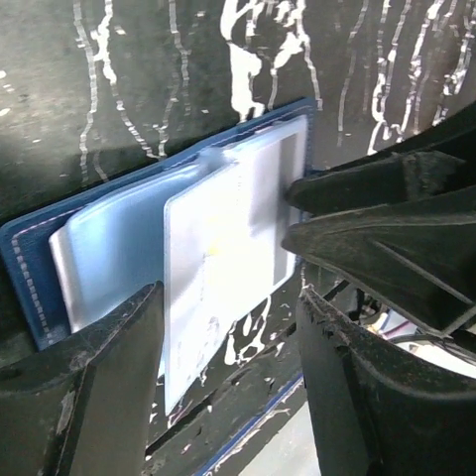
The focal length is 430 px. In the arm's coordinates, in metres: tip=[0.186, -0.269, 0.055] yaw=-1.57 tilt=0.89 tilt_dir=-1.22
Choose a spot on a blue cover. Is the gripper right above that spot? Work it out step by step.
Blue cover: pixel (24, 233)
Where the gripper would land: (183, 267)
Error right in the picture ≈ -0.046 m
Error up in the picture ≈ 0.032 m
Picture right, in the arm's axes = (cos(yaw), sin(yaw)) = (cos(-1.57), sin(-1.57)) = (0.001, -1.000)
Picture up, in the arm's axes = (-sin(yaw), cos(yaw)) = (1.000, 0.001)
Move = error right × picture right + error up × picture up = -0.046 × (0.001, -1.000) + 0.032 × (1.000, 0.001) = (0.032, 0.046) m
Goal = tip + move = (0.186, -0.269) + (0.032, 0.046) = (0.218, -0.223) m
Distance to move = √(0.032² + 0.046²) = 0.056 m
Lined up (within 0.02 m)? 0.056 ≥ 0.02, so no
